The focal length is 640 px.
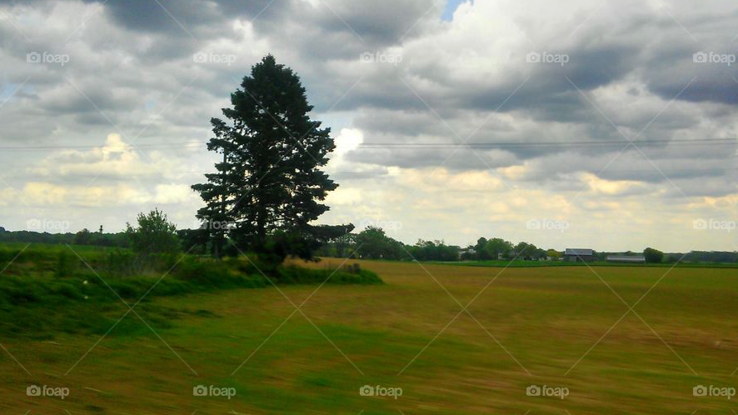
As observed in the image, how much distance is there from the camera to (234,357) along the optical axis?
10.3m

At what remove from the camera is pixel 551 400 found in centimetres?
814

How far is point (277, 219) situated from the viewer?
34.7 meters

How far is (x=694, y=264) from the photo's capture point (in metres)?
73.4

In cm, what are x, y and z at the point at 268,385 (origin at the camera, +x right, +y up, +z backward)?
(-133, -235, -846)

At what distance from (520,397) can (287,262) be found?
26122 mm

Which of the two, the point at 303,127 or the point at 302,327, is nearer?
the point at 302,327

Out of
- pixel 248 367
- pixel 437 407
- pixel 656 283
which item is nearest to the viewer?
pixel 437 407

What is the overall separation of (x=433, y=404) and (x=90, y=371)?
4561 millimetres

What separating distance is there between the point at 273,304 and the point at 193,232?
45.5ft

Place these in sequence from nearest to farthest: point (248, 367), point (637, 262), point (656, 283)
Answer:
point (248, 367) < point (656, 283) < point (637, 262)

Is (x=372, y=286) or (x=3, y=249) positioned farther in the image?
(x=372, y=286)

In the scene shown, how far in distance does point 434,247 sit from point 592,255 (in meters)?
19.4

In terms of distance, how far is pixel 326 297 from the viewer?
2432 cm

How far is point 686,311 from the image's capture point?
74.5 feet

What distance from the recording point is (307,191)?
115 feet

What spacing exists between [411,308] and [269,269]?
12529mm

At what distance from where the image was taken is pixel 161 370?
895cm

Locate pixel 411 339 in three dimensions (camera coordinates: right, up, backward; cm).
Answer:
(88, -272, -1321)

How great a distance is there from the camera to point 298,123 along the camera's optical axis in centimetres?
3471

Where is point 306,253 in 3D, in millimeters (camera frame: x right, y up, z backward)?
(-3357, -2497, -34569)

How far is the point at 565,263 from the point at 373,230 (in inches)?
1706

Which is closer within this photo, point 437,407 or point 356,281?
point 437,407
